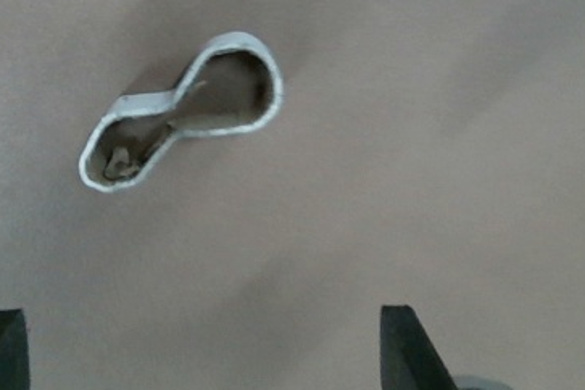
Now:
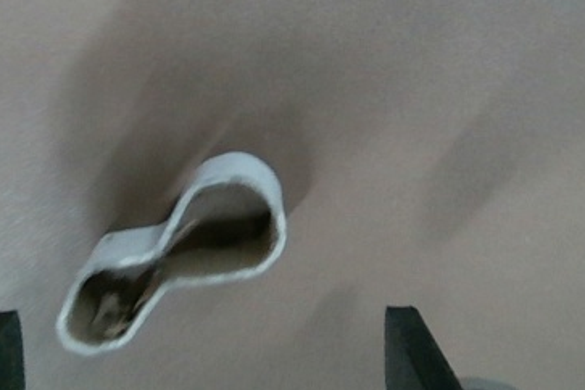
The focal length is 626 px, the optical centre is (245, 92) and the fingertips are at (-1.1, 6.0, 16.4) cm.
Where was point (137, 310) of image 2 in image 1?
[149, 155]
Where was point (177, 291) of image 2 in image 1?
[186, 140]
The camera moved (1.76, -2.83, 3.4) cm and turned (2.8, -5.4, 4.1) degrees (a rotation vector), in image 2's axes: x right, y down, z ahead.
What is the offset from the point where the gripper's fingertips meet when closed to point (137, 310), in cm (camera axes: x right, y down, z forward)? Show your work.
Same point in image 1: (149, 155)
Lens distortion: small
With the camera's turn undone = (149, 155) rotated by (-2.8, 5.4, -4.1) degrees = (214, 190)
Parallax in y = 190 - 310 = -120 px
Pixels from centre = 190 - 92 = 98 px
Depth = (focal length · move down - pixels from centre · move ahead) / parallax = (626 · (-2.83) - 98 · 3.4) / (-120) = (-1771.58 - 333.2) / (-120) = -2104.78 / (-120) = 17.5 cm
Right of the camera = (x - centre x) · depth / focal length = (137 - 245) · 17.5 / 626 = -3.0 cm
Down from the camera = (y - centre y) · depth / focal length = (310 - 92) · 17.5 / 626 = 6.1 cm
Offset = (right, down, depth) - fingertips = (-3.0, 6.1, 17.5) - (-1.1, 6.0, 16.4) = (-1.9, 0.1, 1.1) cm
Would the fingertips close on that exact spot? maybe
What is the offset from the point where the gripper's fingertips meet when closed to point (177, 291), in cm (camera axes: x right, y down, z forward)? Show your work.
Same point in image 1: (186, 140)
Lens distortion: small
With the camera's turn undone = (186, 140) rotated by (-2.8, 5.4, -4.1) degrees = (250, 173)
Parallax in y = 173 - 291 = -118 px
Pixels from centre = 173 - 92 = 81 px
Depth = (focal length · move down - pixels from centre · move ahead) / parallax = (626 · (-2.83) - 81 · 3.4) / (-118) = (-1771.58 - 275.4) / (-118) = -2046.98 / (-118) = 17.3 cm
Right of the camera = (x - centre x) · depth / focal length = (177 - 245) · 17.3 / 626 = -1.9 cm
Down from the camera = (y - centre y) · depth / focal length = (291 - 92) · 17.3 / 626 = 5.5 cm
Offset = (right, down, depth) - fingertips = (-1.9, 5.5, 17.3) - (-1.1, 6.0, 16.4) = (-0.8, -0.5, 0.9) cm
Would the fingertips close on that exact spot? maybe
